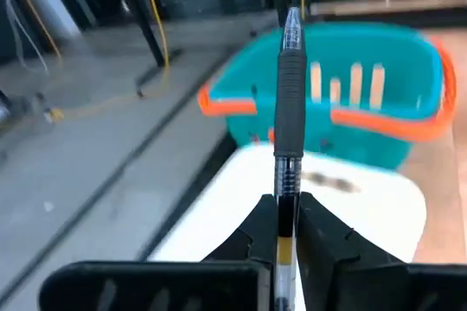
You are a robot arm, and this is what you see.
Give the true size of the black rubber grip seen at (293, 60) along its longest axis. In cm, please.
4 cm

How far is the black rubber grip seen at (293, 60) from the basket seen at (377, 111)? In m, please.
0.14 m

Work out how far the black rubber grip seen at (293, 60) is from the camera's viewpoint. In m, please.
0.09 m

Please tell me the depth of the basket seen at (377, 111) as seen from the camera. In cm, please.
21 cm

